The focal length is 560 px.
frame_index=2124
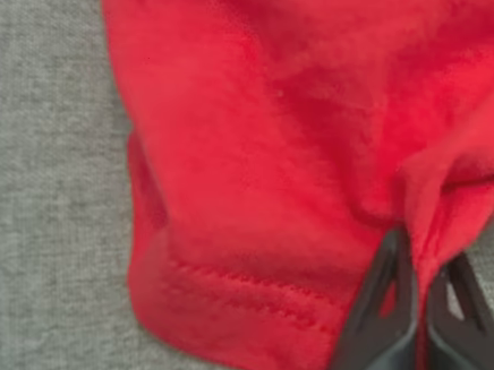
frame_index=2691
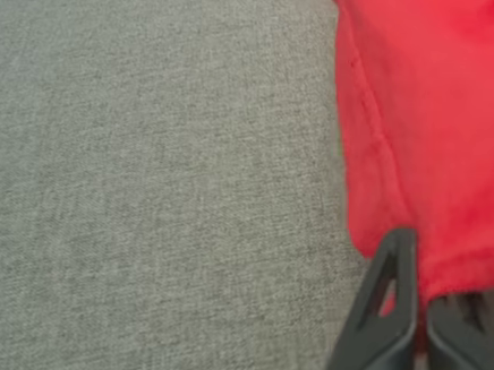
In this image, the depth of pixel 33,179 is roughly 0.217 metres.
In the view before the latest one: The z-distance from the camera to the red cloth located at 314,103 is 0.101 metres.
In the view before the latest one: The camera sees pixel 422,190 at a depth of 0.087 metres.
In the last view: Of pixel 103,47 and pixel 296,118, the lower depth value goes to pixel 296,118.
